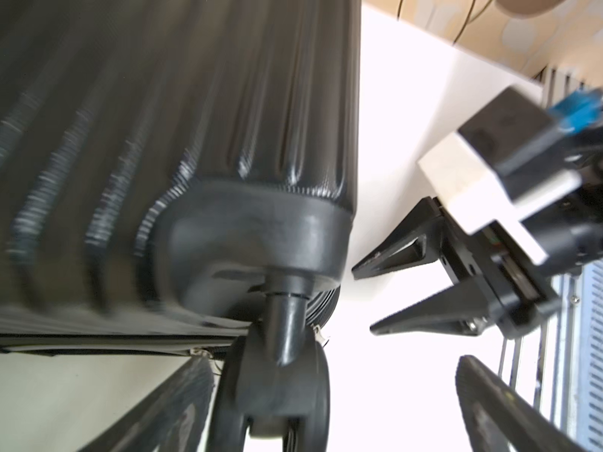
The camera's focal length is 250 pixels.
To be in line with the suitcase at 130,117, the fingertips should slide 8.2 centimeters left.
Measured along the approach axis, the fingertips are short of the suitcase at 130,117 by 4.7 centimeters.
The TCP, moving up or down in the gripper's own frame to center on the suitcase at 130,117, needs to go 7.8 centimeters up.
